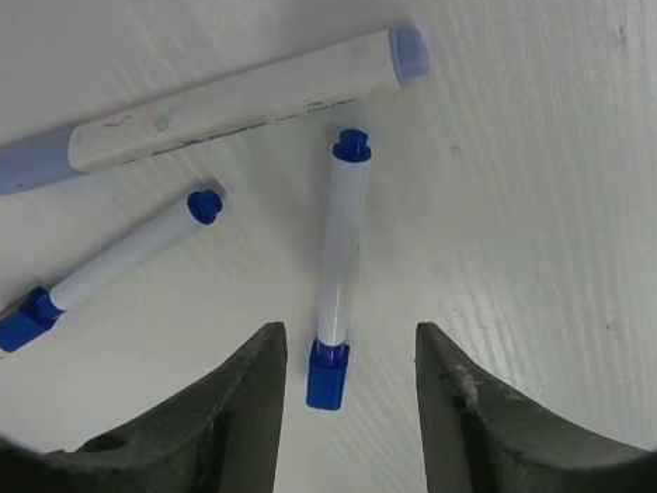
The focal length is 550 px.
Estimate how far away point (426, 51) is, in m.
0.117
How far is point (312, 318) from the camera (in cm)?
18.0
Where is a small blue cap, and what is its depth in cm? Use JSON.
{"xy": [327, 363], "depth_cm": 18.0}
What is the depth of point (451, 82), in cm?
12.6
